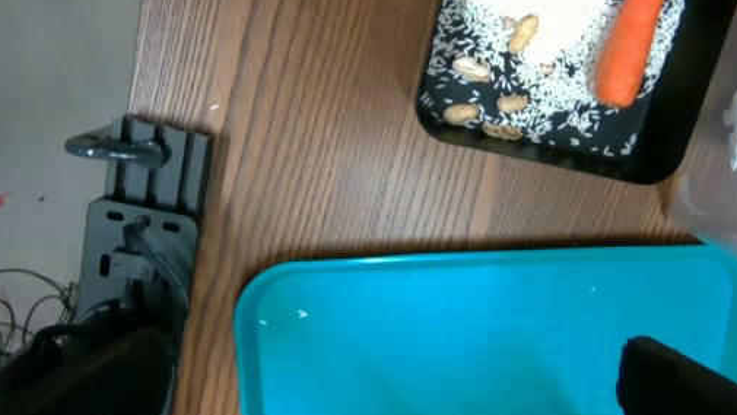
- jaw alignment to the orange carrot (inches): right 5.9, then up 0.3
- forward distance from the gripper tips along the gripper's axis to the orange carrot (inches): 9.6
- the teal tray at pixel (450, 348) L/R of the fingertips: right
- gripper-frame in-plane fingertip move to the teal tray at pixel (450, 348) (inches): right 1.7, then down 8.2
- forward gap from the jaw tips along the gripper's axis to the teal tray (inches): 8.3
